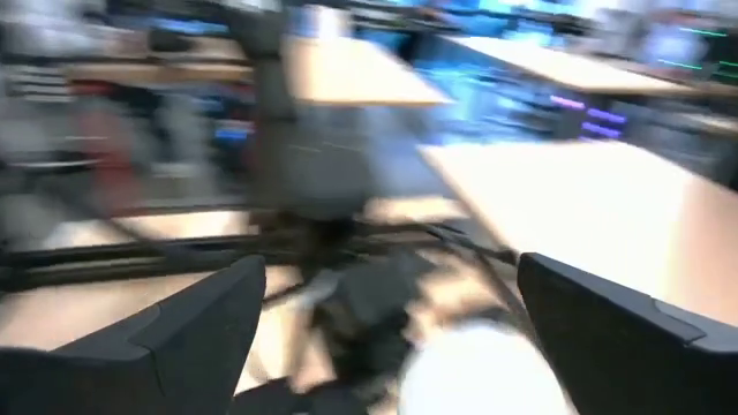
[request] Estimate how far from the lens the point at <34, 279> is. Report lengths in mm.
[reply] Estimated at 573 millimeters.
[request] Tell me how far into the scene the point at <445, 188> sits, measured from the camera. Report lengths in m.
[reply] That's 1.001 meters.
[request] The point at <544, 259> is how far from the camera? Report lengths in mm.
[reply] It's about 97 millimeters away.
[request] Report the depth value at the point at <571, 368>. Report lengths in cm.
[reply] 8.5 centimeters.
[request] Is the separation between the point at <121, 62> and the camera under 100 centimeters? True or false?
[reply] False
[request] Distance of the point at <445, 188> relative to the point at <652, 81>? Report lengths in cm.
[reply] I get 266.4 centimeters.
